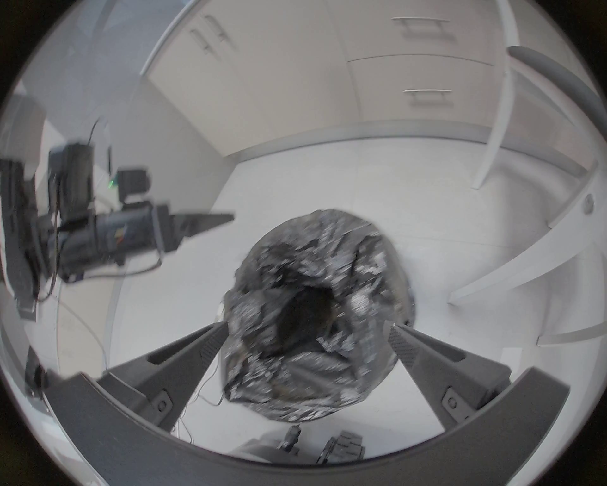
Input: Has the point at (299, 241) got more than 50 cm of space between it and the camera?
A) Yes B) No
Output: B)
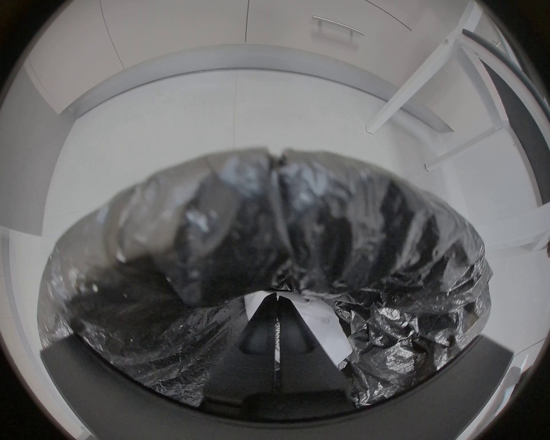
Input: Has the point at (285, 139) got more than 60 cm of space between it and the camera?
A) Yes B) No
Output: B)
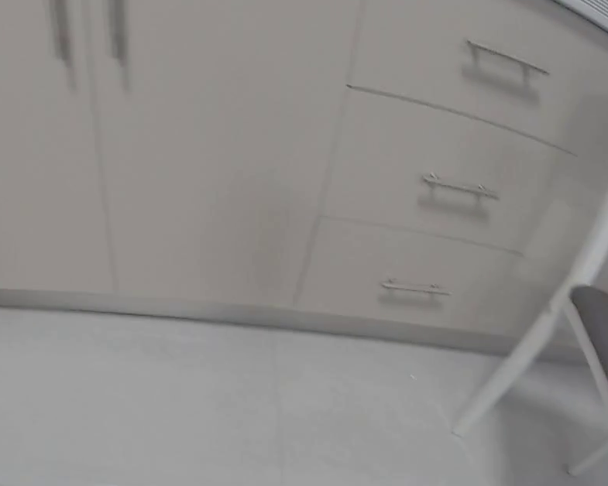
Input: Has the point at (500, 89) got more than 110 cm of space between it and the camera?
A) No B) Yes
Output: A)
